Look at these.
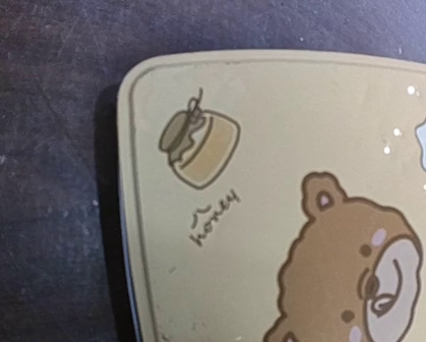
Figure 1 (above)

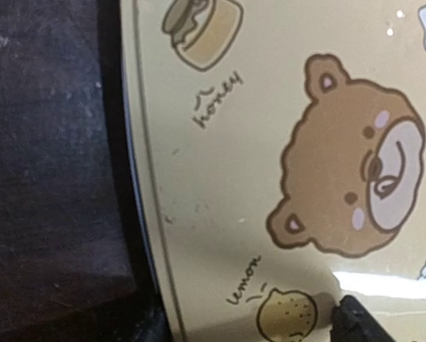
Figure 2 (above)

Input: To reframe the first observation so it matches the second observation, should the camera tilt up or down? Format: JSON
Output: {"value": "down"}
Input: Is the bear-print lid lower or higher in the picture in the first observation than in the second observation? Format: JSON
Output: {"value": "lower"}
